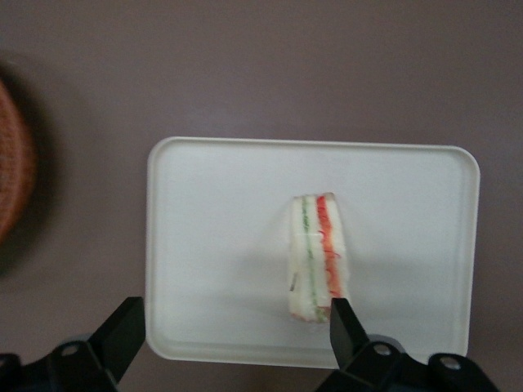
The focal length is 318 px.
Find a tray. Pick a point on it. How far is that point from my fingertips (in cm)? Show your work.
Where the fingertips would meet: pixel (240, 301), depth ≈ 16.3 cm
Tray: pixel (213, 245), depth ≈ 37.7 cm
Ahead = object depth − fingertip depth = 37.7 − 16.3 = 21.4 cm
Right of the fingertips ≈ -4.8 cm
Down from the fingertips ≈ 0.1 cm
Distance = √(ahead² + right² + down²) = √(21.4² + (-4.8)² + 0.1²) = 21.9 cm
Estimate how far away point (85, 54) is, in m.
0.374
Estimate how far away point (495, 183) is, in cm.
36.2
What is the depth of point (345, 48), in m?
0.363
